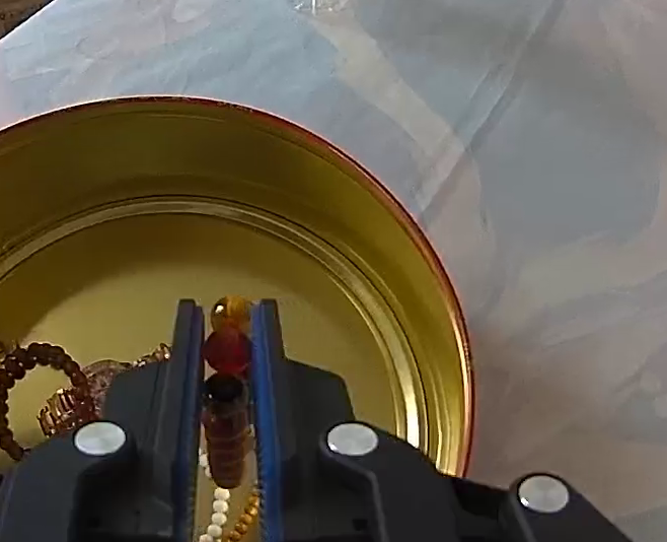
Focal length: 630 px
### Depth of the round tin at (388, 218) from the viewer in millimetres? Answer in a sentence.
Its depth is about 261 mm.

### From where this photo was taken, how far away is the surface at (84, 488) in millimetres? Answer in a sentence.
It's 72 mm away.

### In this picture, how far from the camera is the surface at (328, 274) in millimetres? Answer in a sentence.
It's 326 mm away.

